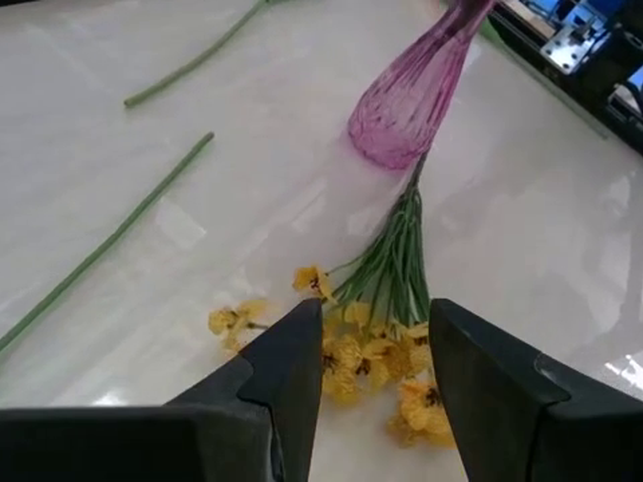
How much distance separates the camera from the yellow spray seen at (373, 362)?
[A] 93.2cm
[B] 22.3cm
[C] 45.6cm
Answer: B
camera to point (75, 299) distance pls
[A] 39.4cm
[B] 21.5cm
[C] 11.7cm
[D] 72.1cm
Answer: B
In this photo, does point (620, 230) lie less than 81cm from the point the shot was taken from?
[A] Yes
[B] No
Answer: A
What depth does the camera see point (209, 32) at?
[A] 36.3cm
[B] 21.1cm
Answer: A
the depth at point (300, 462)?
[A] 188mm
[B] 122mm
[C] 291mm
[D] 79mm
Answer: D
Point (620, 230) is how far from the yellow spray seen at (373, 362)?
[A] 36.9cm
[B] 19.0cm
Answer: A
